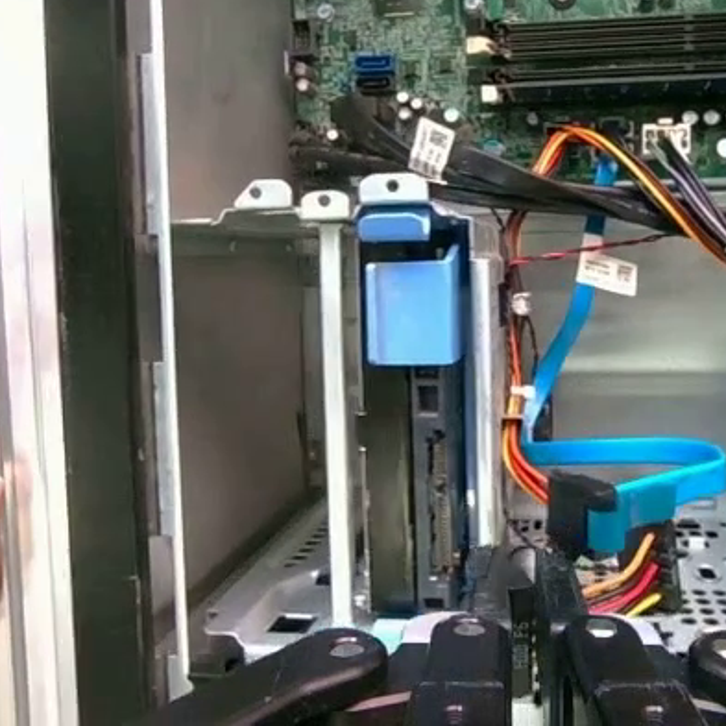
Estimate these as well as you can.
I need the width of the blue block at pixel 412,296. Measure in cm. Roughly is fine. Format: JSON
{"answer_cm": 2}
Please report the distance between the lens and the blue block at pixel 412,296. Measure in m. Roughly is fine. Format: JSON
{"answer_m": 0.19}
